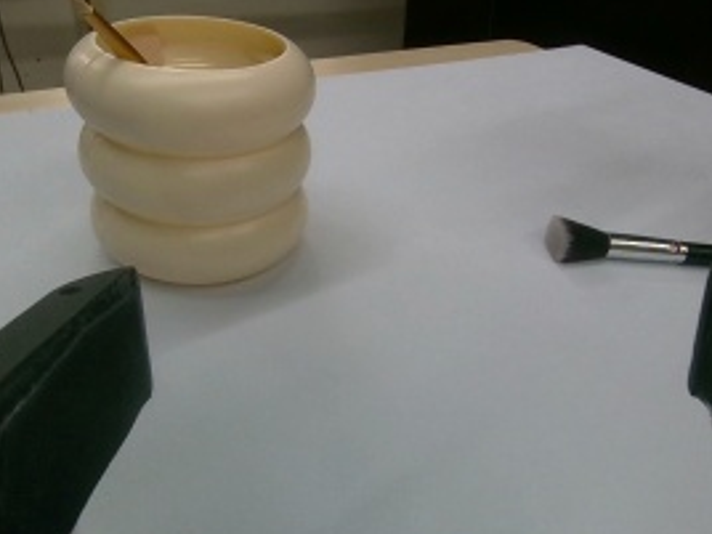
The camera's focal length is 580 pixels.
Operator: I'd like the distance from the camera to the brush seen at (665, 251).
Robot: About 313mm from the camera.
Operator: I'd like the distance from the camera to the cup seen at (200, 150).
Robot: About 220mm from the camera.
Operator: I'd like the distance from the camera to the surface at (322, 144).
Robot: About 395mm from the camera.
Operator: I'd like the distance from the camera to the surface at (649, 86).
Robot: About 577mm from the camera.
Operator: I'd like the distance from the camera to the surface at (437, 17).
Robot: About 1473mm from the camera.
